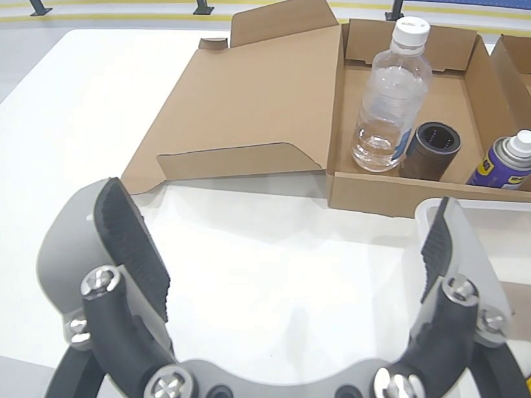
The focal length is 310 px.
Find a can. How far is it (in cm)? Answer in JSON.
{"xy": [500, 169], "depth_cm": 29.6}
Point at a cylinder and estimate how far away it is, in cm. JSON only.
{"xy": [435, 144], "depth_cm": 36.0}
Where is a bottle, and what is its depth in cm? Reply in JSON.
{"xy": [400, 75], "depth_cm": 29.2}
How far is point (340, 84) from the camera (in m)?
0.466
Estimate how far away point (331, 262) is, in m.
0.333
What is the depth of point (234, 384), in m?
0.062
